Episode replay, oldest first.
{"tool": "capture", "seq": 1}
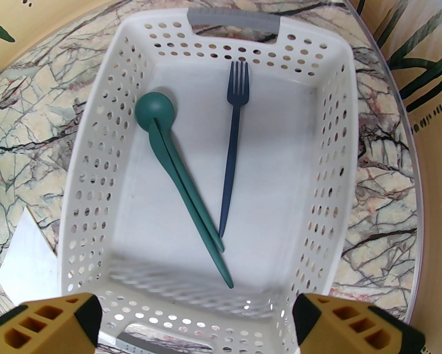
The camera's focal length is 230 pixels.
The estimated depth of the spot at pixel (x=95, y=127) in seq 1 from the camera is 0.182 m.
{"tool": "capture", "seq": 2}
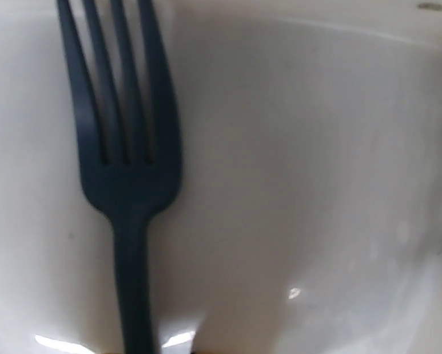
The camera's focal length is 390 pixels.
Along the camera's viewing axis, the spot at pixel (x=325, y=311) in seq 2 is 0.095 m out.
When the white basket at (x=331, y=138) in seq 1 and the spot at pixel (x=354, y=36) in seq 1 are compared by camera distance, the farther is the spot at pixel (x=354, y=36) in seq 1.
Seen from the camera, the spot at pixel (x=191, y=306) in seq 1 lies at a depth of 0.219 m.
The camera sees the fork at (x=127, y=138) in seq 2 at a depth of 0.079 m.
